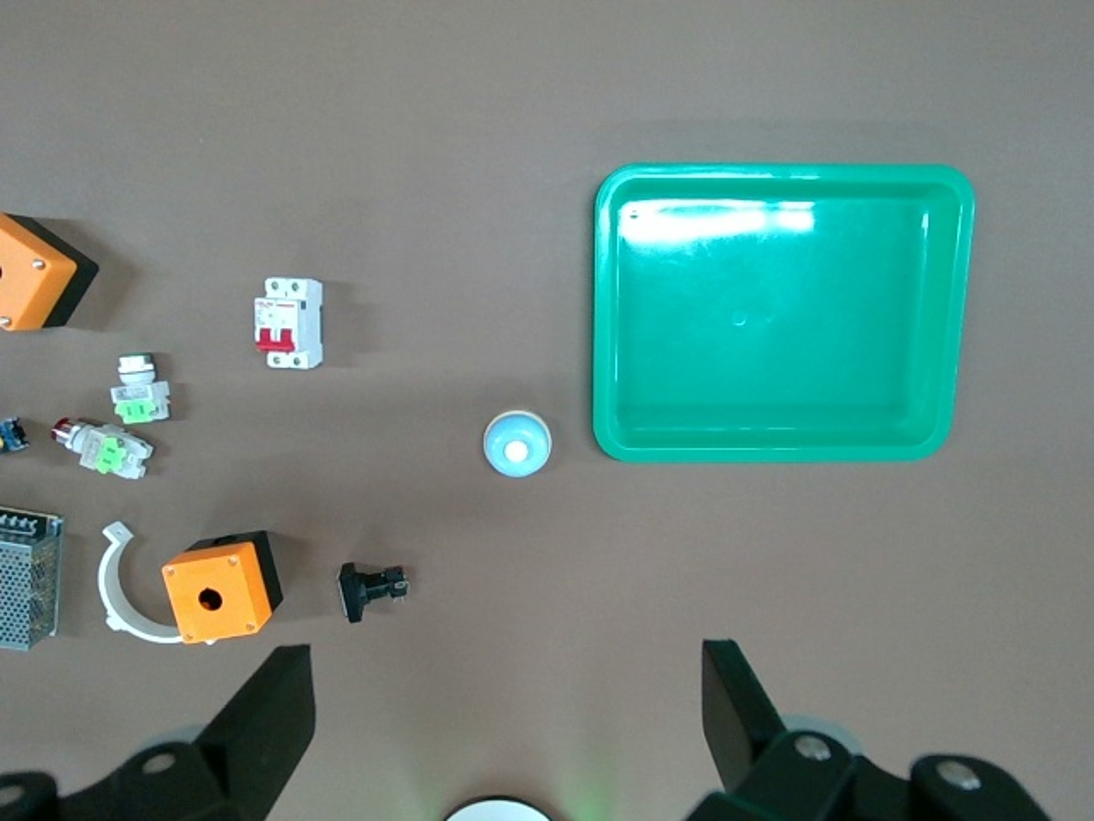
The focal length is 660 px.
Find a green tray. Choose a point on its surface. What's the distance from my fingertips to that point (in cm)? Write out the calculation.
Where the fingertips would meet: at (507, 654), depth ≈ 16.4 cm
Green tray: at (780, 307), depth ≈ 61.5 cm
Forward = object depth - fingertip depth = 61.5 - 16.4 = 45.1 cm
Right of the fingertips ≈ 22.4 cm
Down from the fingertips ≈ -15.9 cm
Distance = √(forward² + right² + down²) = √(45.1² + 22.4² + (-15.9)²) = 52.8 cm
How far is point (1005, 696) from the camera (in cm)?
69.4
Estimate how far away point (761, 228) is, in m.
0.60
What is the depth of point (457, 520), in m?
0.66
